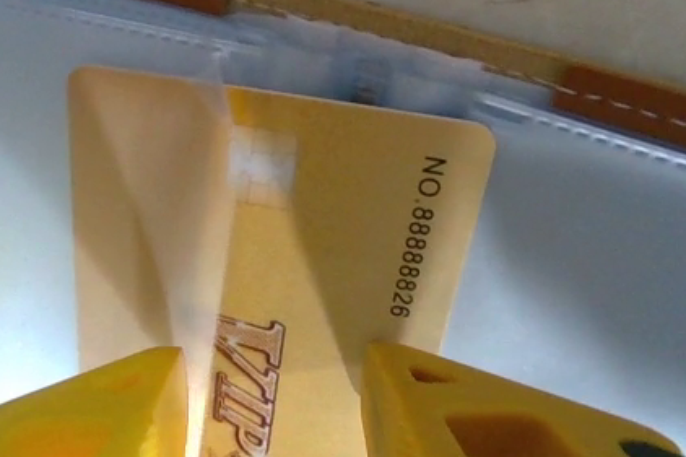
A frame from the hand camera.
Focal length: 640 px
For a straight-on approach to the gold VIP card located at <351, 220>, shift the end effector 0.4 in right and 1.0 in up.
